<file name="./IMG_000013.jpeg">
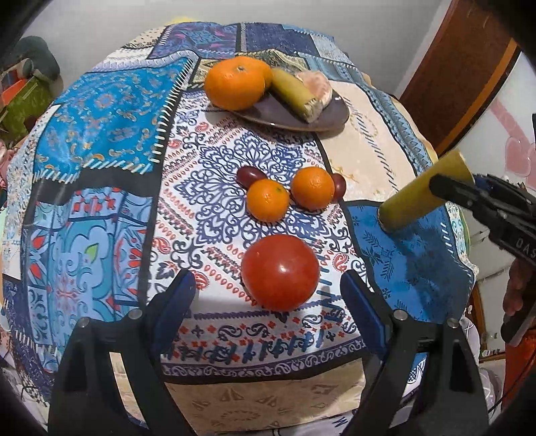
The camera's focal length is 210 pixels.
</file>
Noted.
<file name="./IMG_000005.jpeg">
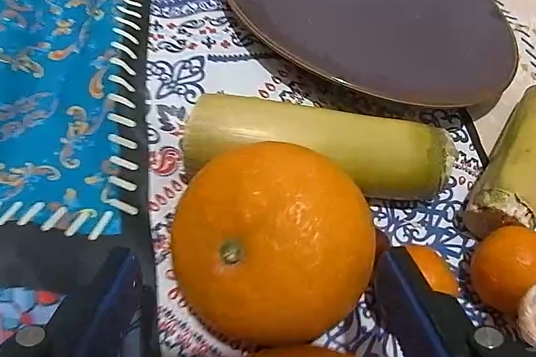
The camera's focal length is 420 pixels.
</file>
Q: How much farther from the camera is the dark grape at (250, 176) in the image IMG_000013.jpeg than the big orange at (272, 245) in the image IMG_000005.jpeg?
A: 6 centimeters
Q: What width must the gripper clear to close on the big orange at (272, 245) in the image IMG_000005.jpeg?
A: 6 centimeters
